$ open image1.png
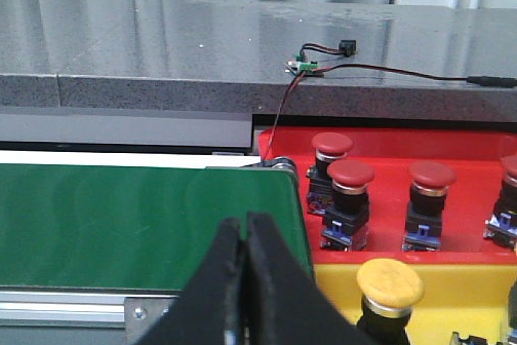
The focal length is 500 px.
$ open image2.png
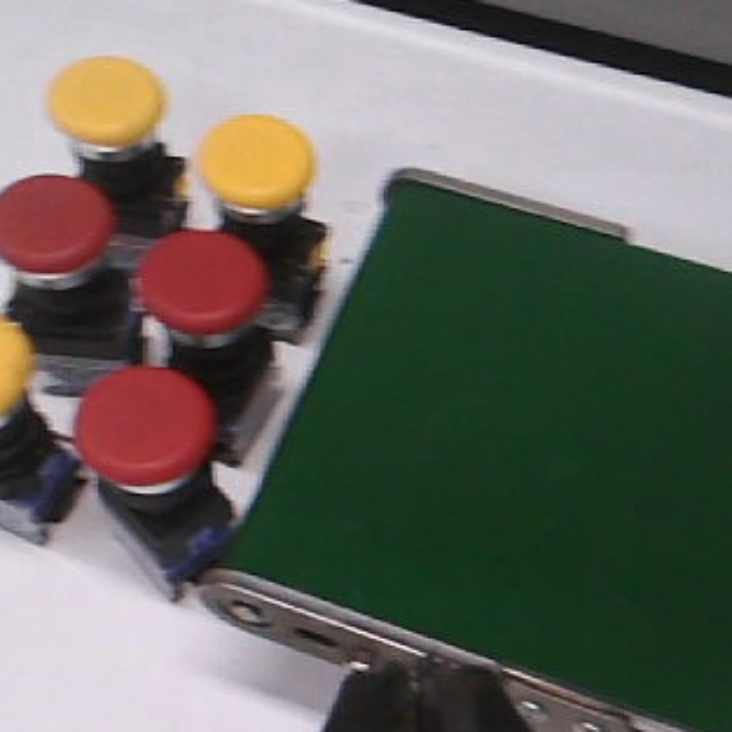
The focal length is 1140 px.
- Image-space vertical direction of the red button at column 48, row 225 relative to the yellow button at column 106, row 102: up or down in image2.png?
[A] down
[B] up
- A
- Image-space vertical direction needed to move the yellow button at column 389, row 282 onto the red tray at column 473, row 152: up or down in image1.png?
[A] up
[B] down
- A
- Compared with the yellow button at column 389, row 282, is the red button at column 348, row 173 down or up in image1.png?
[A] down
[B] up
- B
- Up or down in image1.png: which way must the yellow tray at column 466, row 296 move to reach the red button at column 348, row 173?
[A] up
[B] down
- A
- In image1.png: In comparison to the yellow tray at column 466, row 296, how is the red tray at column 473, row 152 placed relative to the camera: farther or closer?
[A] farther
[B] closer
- A
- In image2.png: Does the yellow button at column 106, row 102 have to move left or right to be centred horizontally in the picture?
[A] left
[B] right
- B
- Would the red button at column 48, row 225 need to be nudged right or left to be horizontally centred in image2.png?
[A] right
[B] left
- A
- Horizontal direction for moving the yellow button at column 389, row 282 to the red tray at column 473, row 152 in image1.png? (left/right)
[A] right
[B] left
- A
